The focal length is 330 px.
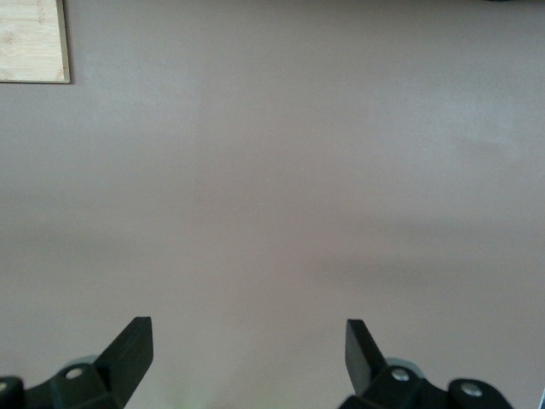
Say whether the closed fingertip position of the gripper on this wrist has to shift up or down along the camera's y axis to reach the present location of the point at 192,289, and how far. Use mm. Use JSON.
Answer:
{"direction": "down", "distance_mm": 102}

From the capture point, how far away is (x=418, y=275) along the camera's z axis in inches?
24.99

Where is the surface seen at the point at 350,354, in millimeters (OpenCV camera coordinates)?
(32, 62, 138)

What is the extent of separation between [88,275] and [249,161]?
0.383m

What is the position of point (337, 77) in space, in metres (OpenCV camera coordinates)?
(0.107, -0.218, 0.560)

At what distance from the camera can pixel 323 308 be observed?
648 millimetres

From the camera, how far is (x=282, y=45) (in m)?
0.549

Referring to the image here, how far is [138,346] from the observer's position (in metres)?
0.135

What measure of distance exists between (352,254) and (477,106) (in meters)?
0.341

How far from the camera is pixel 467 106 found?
57.1 cm

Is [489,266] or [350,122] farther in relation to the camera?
[489,266]

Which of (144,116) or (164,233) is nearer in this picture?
(144,116)

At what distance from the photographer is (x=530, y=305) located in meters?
0.650

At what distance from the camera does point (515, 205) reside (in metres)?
0.608

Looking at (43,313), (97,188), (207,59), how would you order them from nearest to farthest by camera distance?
(207,59) → (97,188) → (43,313)

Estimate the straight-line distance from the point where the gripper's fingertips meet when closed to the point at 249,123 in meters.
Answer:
0.460

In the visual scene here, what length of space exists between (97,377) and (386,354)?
2.209 ft

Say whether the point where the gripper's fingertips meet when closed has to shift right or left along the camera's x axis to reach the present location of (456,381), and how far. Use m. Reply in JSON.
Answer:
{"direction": "right", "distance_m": 0.067}

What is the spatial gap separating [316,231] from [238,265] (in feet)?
0.527

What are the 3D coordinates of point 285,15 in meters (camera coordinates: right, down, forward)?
(0.018, -0.313, 0.539)

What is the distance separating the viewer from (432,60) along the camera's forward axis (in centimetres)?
55.5

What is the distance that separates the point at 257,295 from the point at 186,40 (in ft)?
1.554

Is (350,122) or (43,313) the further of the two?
(43,313)

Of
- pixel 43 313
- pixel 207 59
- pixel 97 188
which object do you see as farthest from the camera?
pixel 43 313

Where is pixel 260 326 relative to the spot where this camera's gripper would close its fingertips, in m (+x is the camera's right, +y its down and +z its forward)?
(-0.018, 0.181, 0.491)

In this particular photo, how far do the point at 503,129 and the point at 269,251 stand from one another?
1.556ft

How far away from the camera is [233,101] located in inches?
22.32
